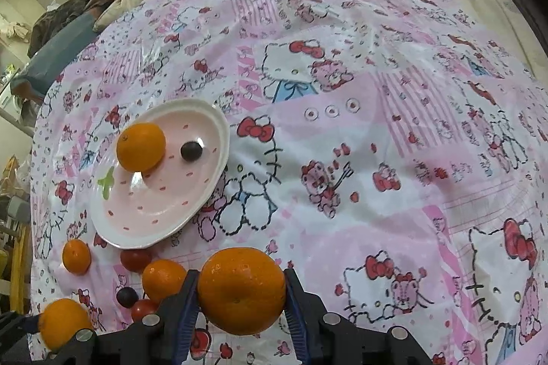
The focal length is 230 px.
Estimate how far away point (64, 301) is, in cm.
16.4
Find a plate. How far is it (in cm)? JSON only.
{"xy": [135, 209], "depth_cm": 26.1}
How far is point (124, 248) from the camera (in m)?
0.210
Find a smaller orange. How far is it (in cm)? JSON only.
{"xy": [76, 252], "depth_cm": 23.6}
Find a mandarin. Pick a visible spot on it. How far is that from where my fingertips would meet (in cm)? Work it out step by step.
Where the fingertips would meet: at (243, 281), depth ≈ 12.9 cm
Mandarin: at (241, 283), depth ≈ 9.2 cm
Forward = object depth - fingertip depth = 9.2 - 12.9 = -3.7 cm
Right of the fingertips ≈ -0.1 cm
Down from the fingertips ≈ -1.0 cm
Straight-line distance = sqrt(forward^2 + right^2 + down^2) = sqrt((-3.7)^2 + (-0.1)^2 + (-1.0)^2) = 3.8 cm
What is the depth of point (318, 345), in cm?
6.5
